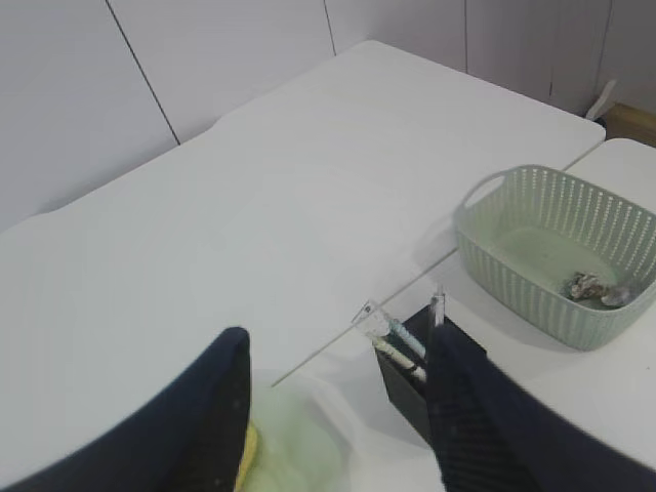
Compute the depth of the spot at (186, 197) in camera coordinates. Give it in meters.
Roughly 0.868 m
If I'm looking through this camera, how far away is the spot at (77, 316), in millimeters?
Roughly 720 mm
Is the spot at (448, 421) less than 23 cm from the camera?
Yes
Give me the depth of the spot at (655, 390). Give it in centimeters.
Roughly 48.9 cm
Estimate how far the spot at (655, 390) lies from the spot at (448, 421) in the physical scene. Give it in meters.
Roughly 0.497 m
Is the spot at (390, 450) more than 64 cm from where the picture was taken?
No
